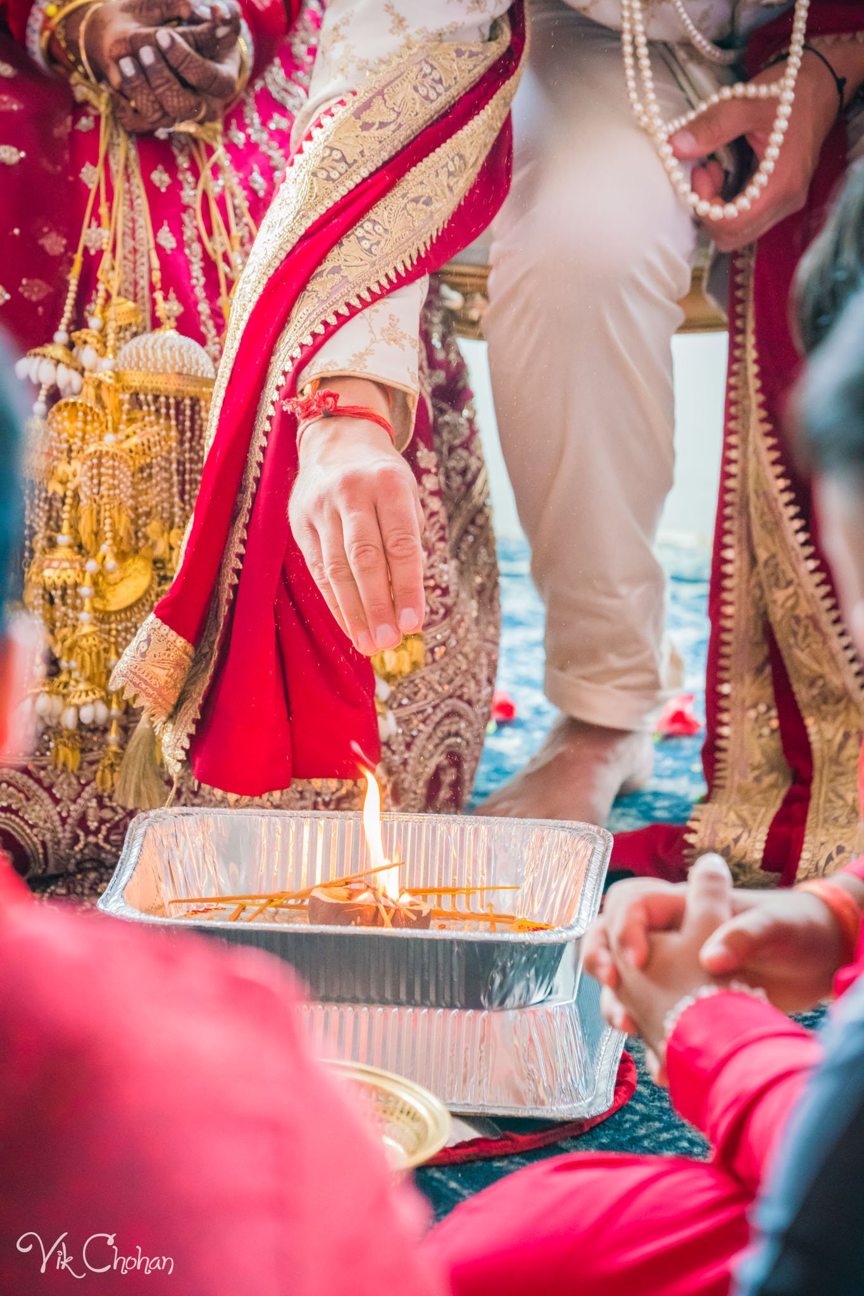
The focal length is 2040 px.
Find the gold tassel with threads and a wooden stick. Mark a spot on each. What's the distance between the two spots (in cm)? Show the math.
Gold tassel with threads: pixel (114, 472), depth ≈ 143.4 cm
Wooden stick: pixel (283, 893), depth ≈ 124.5 cm
Gap across the image ≈ 30.3 cm
Depth gap = 143.4 - 124.5 = 18.9 cm
Total distance = √(gap across the image² + depth gap²) = √(30.3² + 18.9²) = 35.7 cm
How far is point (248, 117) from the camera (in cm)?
153.1
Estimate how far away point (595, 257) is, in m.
1.423
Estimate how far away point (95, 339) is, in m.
1.450
